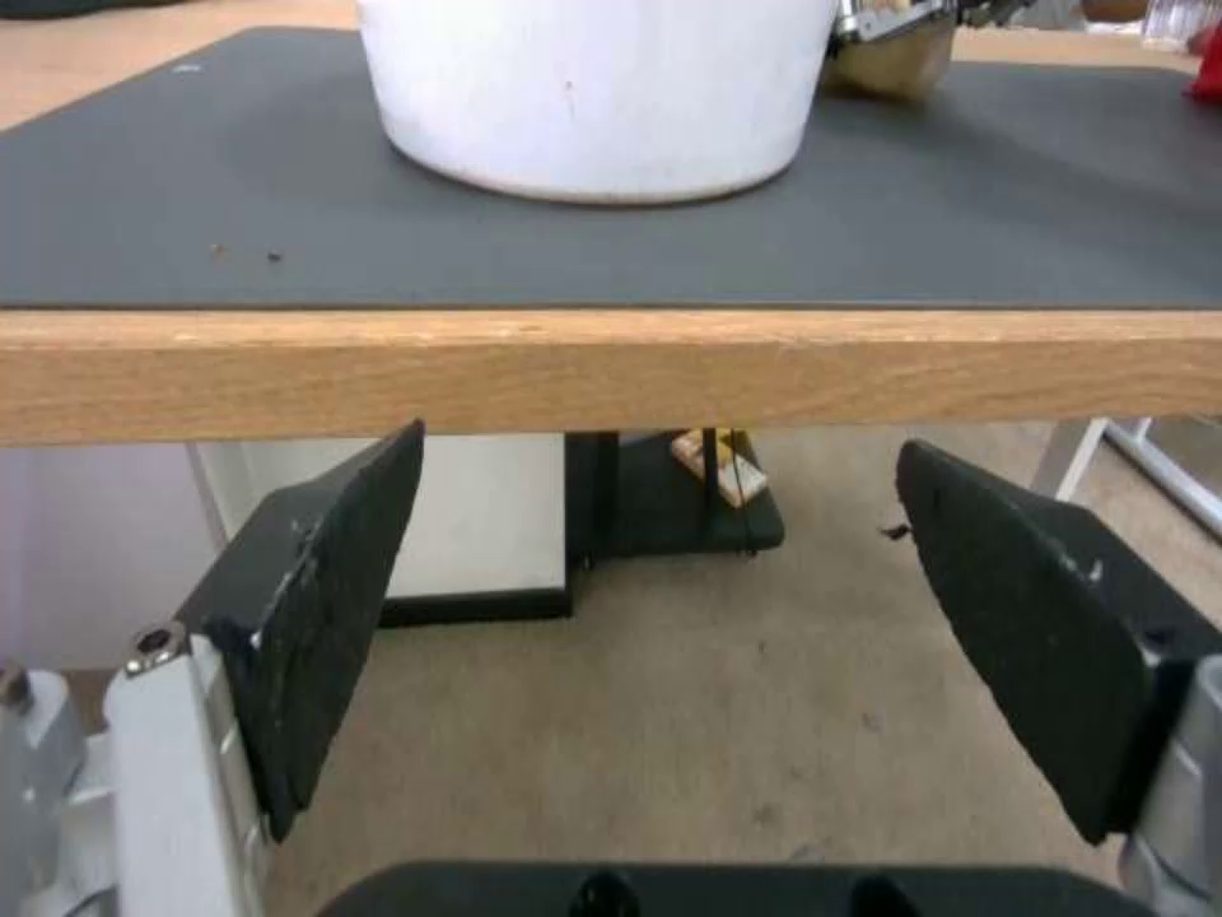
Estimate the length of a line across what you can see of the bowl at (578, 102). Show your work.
Actual span ≈ 17.7 cm
Endpoints: (377, 102), (812, 102)
Apparent span = 812 − 377 = 435 px
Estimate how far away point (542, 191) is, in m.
0.225
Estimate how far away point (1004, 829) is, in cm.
88.9
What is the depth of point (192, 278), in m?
0.182
